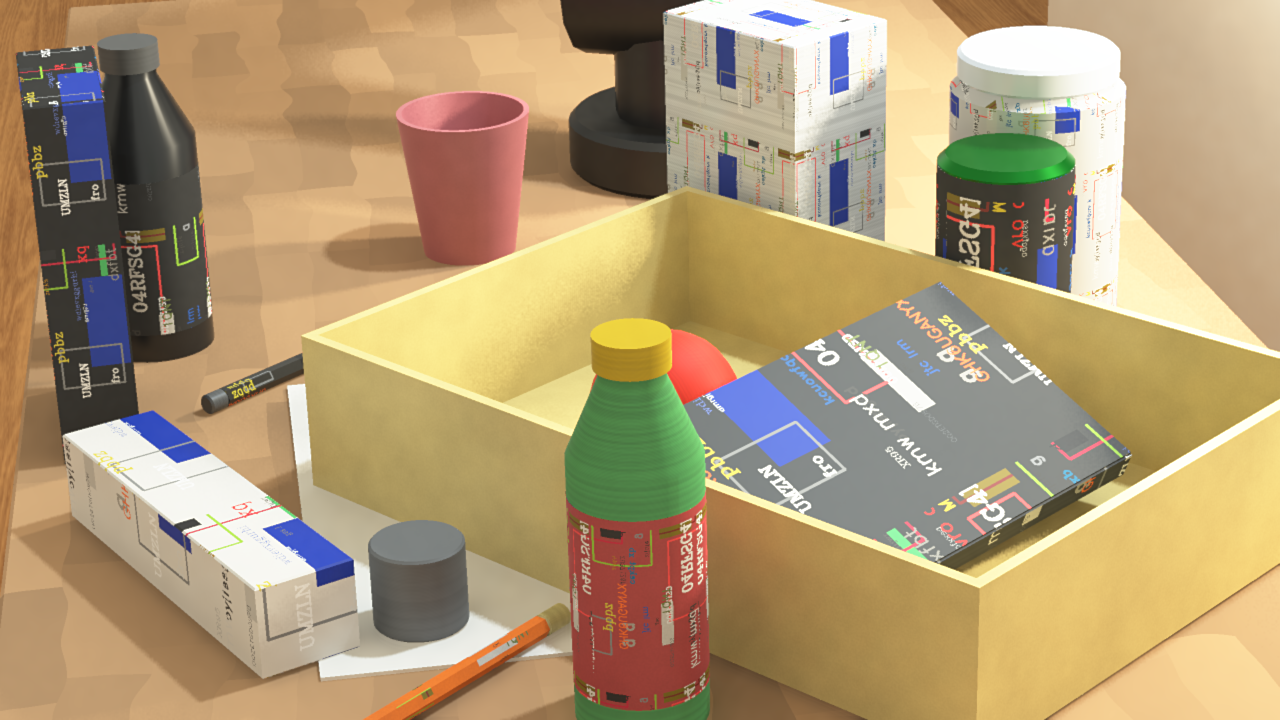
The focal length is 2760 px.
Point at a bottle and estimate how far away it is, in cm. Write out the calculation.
Position in the image: (637, 536)
Endpoints: (567, 521), (706, 517)
Apparent size = √((706 - 567)² + (521 - 517)²) = 139 px
True size ≈ 5.2 cm
Distance = focal length · true size / apparent size = 2760 · 5.2 / 139 = 103.3 cm
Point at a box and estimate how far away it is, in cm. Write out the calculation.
Position in the image: (78, 236)
Endpoints: (40, 258), (120, 248)
Apparent size = √((120 - 40)² + (258 - 248)²) = 81 px
True size ≈ 3.6 cm
Distance = focal length · true size / apparent size = 2760 · 3.6 / 81 = 122.7 cm
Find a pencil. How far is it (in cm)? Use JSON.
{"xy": [253, 384], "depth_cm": 137.7}
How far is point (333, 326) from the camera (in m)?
1.26
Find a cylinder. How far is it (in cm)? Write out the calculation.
Position in the image: (418, 581)
Endpoints: (415, 520), (422, 641)
Apparent size = √((422 - 415)² + (641 - 520)²) = 121 px
True size ≈ 5.1 cm
Distance = focal length · true size / apparent size = 2760 · 5.1 / 121 = 116.3 cm
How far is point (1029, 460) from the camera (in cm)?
119.9
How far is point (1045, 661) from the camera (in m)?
1.06
